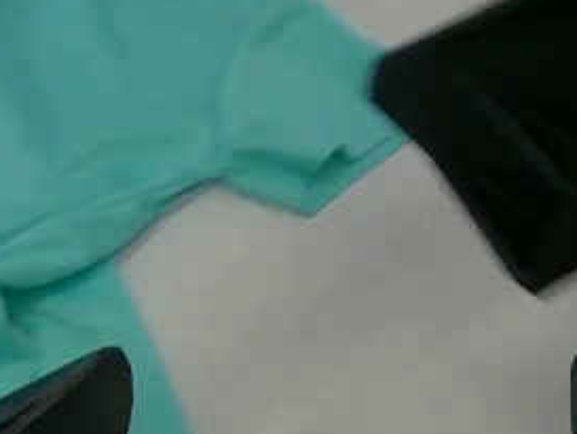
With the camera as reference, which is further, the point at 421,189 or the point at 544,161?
the point at 421,189

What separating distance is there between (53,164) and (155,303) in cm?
9.7

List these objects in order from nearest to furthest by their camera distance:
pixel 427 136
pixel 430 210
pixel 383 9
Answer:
1. pixel 427 136
2. pixel 430 210
3. pixel 383 9

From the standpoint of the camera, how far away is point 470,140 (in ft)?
0.63

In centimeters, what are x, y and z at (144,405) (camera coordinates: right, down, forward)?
(-6.6, 8.7, 38.9)

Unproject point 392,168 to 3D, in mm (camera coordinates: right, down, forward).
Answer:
(64, -29, 504)

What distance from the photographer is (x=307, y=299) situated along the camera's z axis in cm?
44.1

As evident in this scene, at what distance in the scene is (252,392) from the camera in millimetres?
406

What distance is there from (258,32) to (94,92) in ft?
0.38

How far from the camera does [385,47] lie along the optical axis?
0.57 m

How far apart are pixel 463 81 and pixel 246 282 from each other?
0.873 feet

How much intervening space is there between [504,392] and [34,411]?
1.152ft

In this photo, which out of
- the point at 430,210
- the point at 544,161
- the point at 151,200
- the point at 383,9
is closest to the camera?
the point at 544,161

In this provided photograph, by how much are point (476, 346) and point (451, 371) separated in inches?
0.91

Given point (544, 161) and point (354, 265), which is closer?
point (544, 161)

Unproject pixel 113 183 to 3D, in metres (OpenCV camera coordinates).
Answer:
(-0.092, -0.017, 0.459)

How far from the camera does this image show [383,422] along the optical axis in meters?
0.41

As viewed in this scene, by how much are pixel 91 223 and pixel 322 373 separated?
135mm

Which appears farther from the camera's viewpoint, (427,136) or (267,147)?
(267,147)

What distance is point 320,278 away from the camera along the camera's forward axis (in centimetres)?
45.0

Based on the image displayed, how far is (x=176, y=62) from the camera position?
0.52m

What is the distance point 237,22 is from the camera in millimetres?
552

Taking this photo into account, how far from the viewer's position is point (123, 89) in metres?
0.50
